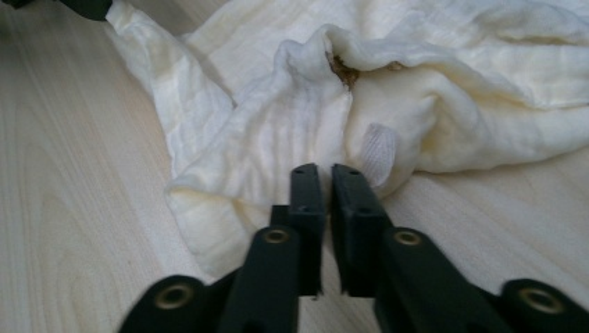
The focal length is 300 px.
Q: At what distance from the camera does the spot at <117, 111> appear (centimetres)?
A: 17.3 cm.
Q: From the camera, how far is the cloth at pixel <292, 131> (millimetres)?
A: 103 mm.
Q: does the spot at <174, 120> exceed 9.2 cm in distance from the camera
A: Yes.
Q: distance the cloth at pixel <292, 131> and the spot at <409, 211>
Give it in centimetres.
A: 4.7 cm.
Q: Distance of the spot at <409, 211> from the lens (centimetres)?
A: 9.9 cm.
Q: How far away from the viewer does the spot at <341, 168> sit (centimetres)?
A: 9.5 cm.
